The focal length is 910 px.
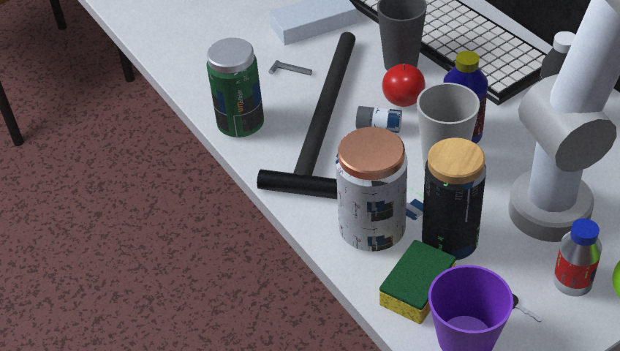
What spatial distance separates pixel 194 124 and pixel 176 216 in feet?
3.340

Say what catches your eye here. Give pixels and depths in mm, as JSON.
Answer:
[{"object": "cup", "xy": [401, 32], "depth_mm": 1303}, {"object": "jar", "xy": [235, 87], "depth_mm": 1221}, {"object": "hex key", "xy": [289, 68], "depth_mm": 1389}]

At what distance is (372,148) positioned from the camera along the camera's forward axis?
105.8cm

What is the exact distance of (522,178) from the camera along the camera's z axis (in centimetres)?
116.0

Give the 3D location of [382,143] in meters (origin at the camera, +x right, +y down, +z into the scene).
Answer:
(0.085, -0.037, 1.063)

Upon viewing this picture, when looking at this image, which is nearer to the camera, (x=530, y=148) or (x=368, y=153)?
(x=368, y=153)

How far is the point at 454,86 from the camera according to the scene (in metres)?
1.174

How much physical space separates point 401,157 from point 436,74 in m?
0.357

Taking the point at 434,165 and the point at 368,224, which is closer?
the point at 434,165

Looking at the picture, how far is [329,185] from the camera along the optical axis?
3.885 ft

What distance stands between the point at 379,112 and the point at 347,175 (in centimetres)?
23.7

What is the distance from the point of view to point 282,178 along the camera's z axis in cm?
119.7

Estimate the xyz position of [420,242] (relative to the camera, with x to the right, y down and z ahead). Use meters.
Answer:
(0.133, 0.081, 1.096)

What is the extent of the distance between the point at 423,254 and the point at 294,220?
187 mm

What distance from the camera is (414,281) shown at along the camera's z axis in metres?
1.055

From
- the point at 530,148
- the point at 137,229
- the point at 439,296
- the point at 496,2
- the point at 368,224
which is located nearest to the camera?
the point at 439,296

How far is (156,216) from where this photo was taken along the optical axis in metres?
2.313

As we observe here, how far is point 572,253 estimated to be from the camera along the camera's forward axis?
102.4 cm
